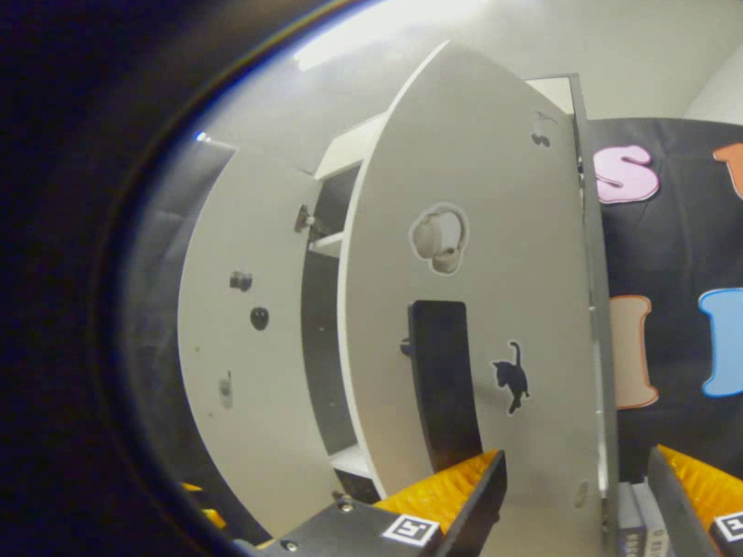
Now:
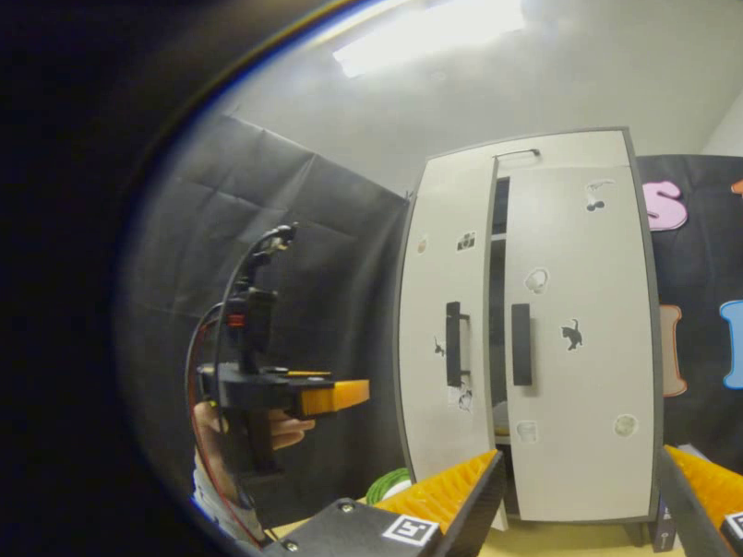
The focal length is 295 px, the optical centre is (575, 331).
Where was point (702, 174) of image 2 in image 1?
[678, 139]
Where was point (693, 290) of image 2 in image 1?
[666, 276]
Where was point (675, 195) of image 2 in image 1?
[644, 161]
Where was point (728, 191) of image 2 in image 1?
[710, 158]
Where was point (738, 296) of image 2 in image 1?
[722, 284]
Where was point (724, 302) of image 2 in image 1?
[704, 292]
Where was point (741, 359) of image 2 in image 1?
[725, 360]
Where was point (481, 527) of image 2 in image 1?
on the gripper
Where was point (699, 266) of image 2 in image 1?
[673, 247]
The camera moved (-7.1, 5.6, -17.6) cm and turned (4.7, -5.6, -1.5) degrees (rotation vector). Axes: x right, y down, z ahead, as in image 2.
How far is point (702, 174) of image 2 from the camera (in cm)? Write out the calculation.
In image 1: (678, 139)
Lens distortion: too large to triangulate
Depth ≈ 87.8 cm
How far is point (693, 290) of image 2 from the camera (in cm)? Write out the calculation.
In image 1: (666, 276)
Lens distortion: too large to triangulate
Depth ≈ 85.9 cm
